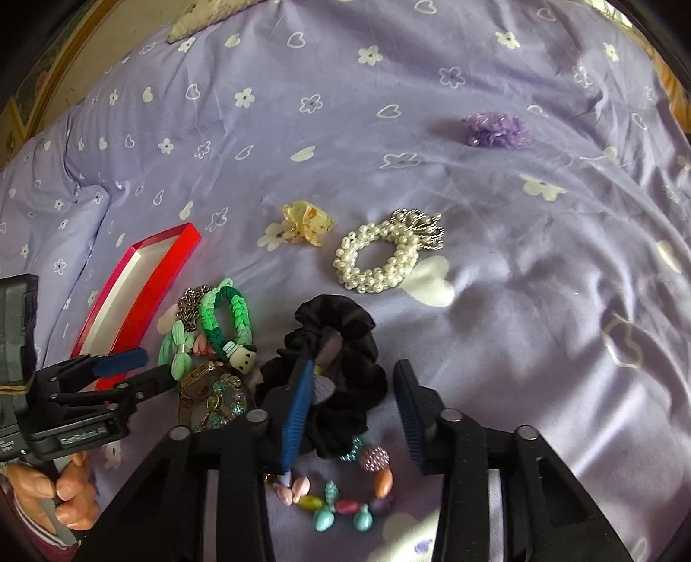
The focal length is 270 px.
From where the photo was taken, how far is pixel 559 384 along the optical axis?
3.72 inches

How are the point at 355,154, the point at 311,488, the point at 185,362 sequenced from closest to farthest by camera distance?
the point at 311,488 < the point at 185,362 < the point at 355,154

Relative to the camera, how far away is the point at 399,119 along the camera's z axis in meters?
0.310

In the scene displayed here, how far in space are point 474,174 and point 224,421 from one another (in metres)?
0.276

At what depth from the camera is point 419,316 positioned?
0.155 meters

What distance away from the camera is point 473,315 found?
14.3 cm

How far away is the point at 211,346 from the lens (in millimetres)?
167

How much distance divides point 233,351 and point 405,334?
10.6 cm

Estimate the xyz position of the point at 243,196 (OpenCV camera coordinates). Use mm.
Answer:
(-143, -134, 319)

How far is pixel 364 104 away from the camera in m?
0.347

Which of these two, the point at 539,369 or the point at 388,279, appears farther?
the point at 388,279

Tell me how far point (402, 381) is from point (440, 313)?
65 millimetres

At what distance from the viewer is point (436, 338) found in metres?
0.141

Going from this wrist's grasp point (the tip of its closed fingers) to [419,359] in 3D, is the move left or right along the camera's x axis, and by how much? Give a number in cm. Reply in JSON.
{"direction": "right", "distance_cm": 3.6}

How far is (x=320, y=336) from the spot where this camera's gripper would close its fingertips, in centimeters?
2.6

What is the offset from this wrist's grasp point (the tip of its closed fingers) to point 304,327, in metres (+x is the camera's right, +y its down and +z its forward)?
(-0.027, -0.020, 0.017)

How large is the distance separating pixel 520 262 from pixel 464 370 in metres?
0.089

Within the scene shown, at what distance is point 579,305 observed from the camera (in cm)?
12.1

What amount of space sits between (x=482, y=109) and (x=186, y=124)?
22.85 inches

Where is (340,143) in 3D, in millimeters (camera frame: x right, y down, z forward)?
(-13, -201, 308)

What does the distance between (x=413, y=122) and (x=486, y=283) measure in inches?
10.71

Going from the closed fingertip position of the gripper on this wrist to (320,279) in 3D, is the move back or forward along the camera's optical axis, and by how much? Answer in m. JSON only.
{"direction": "forward", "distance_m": 0.063}

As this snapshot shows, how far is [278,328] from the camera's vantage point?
17.7cm

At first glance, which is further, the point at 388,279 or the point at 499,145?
the point at 499,145

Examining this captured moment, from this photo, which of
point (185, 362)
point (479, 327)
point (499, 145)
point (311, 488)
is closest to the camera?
point (311, 488)

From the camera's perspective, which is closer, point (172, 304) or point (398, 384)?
point (398, 384)

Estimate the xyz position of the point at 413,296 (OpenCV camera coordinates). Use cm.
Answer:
(3.9, 0.0, 16.3)
